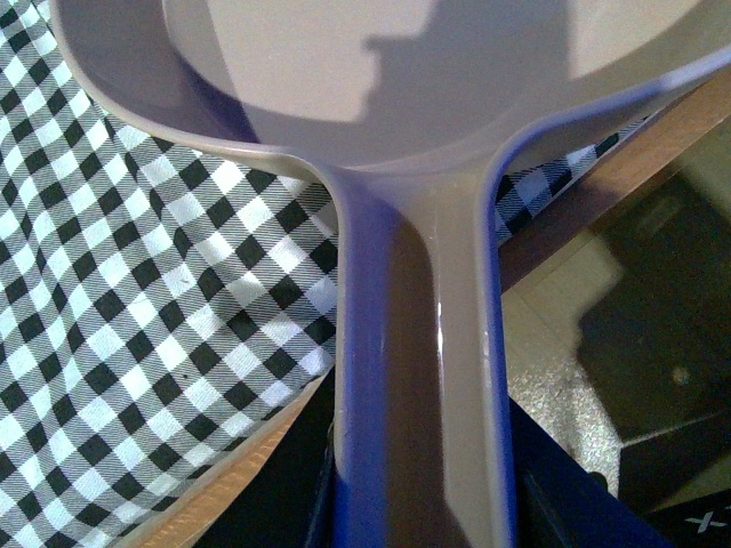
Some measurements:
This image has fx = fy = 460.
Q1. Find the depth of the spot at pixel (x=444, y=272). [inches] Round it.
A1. ~4 inches

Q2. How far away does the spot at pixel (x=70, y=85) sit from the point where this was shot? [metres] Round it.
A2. ~0.21 metres

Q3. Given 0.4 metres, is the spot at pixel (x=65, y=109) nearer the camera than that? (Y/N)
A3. Y

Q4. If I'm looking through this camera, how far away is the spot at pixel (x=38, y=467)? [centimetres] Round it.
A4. ~19 centimetres

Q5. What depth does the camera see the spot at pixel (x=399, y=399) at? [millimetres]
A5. ~85 millimetres

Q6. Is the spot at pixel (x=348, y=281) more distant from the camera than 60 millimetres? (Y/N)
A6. Y

